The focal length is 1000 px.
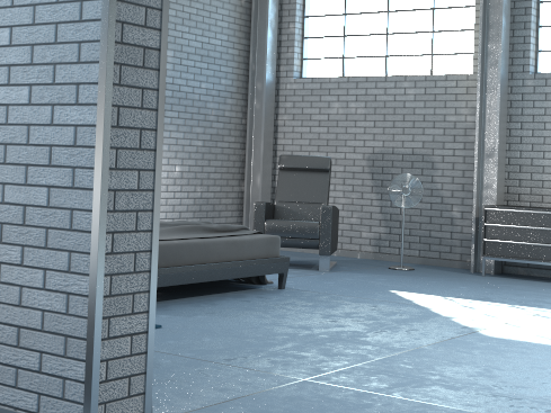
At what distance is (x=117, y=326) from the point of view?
11.3ft

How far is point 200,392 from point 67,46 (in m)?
1.66

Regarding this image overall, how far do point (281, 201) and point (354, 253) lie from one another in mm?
1425

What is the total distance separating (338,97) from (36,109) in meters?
7.94

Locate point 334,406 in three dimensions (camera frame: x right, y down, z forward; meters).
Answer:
(0.24, 0.82, 4.17)

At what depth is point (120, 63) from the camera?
3.36 m

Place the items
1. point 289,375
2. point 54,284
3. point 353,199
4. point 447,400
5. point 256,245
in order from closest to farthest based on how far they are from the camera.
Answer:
1. point 54,284
2. point 447,400
3. point 289,375
4. point 256,245
5. point 353,199

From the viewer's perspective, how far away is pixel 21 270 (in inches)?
139

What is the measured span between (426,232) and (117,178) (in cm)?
758

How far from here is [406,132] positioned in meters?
10.8

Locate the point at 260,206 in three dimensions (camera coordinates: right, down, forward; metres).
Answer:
(-0.14, 0.00, 9.55)

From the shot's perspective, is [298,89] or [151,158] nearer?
[151,158]

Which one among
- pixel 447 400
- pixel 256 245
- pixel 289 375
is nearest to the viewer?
pixel 447 400

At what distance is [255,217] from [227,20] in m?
2.82

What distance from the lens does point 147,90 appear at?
349 centimetres

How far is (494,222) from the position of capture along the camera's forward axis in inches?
382

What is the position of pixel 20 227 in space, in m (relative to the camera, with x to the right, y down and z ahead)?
(-0.91, 0.08, 3.54)

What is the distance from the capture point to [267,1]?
1139 cm

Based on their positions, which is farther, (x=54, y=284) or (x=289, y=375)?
(x=289, y=375)

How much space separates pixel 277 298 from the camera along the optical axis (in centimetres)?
742

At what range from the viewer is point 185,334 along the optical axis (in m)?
5.69

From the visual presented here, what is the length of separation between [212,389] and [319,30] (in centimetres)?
781

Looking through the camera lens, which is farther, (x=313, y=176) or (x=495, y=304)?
(x=313, y=176)
